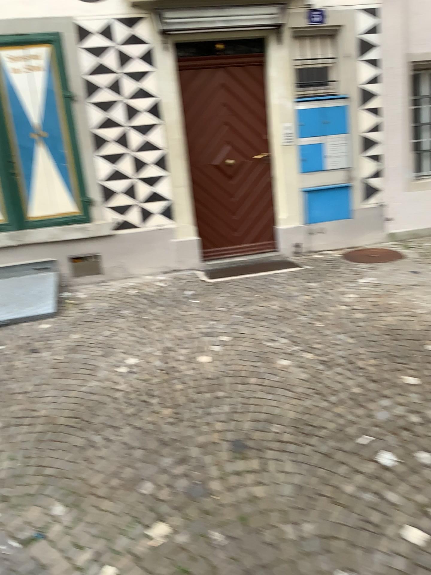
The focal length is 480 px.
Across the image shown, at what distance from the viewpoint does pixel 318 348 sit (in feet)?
10.9

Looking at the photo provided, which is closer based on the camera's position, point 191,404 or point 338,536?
point 338,536

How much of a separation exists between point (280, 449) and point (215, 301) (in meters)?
2.23

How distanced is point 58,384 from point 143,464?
3.88 feet

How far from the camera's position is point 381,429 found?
2.41 metres

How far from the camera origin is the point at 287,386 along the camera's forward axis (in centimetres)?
288

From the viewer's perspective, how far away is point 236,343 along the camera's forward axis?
3.52m

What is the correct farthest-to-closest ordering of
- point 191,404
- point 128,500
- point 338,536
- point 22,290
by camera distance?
point 22,290
point 191,404
point 128,500
point 338,536

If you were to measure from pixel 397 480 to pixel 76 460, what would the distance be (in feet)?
5.06

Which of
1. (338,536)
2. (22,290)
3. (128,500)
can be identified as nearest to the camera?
(338,536)

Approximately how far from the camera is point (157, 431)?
2.61 meters

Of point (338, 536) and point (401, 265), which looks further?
point (401, 265)

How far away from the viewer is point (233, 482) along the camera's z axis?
7.11 ft

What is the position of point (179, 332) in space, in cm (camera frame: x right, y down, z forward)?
(-29, 37, 385)

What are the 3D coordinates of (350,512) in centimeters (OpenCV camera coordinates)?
(54, 91, 194)

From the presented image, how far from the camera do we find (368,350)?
320 cm

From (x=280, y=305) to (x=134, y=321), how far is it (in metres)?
1.28

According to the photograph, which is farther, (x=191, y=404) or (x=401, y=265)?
(x=401, y=265)

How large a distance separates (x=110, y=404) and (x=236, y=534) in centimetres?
130

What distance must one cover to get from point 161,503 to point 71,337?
2251 millimetres

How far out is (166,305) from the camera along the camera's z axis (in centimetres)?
451

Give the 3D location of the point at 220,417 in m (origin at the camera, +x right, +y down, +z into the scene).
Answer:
(0.02, 0.73, 2.66)

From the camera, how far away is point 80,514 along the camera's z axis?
209 cm
